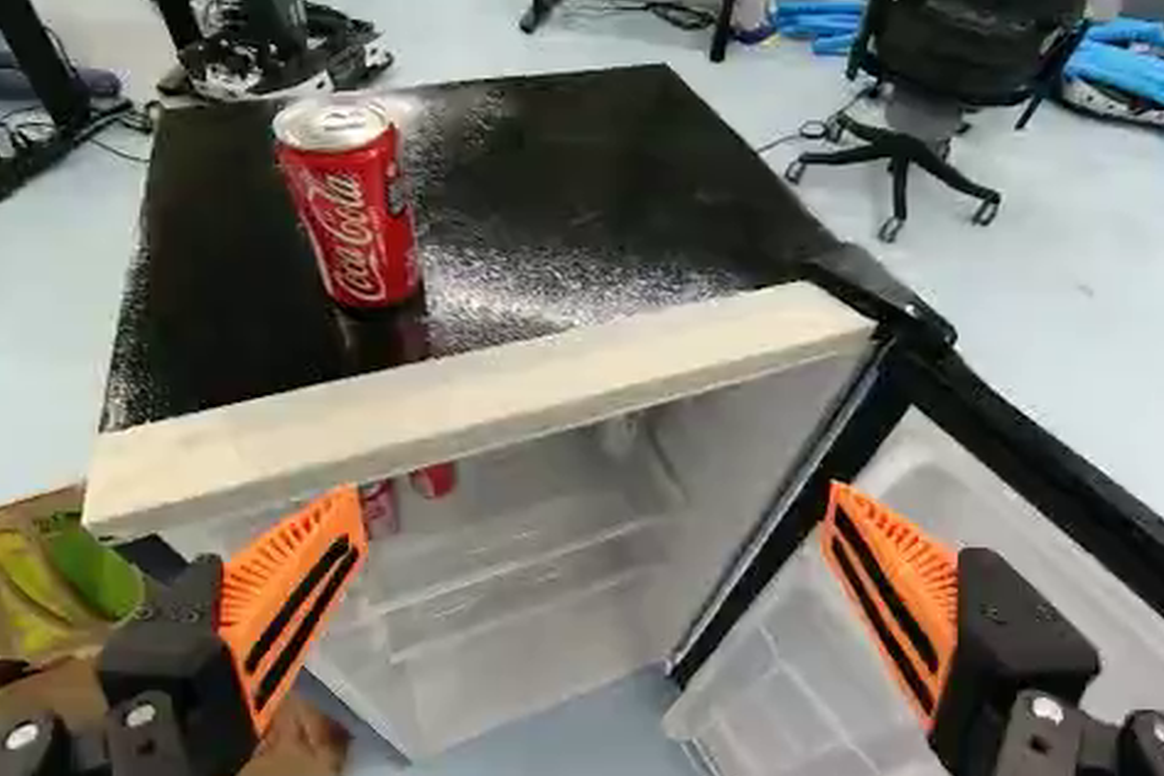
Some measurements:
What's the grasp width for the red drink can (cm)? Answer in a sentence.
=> Edge to edge, the red drink can spans 5.6 centimetres.
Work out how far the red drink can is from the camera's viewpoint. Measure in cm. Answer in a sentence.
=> In this image, the depth of the red drink can is roughly 29.9 centimetres.
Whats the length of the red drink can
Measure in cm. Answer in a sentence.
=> The object referred to as the red drink can is roughly 11.4 centimetres long.
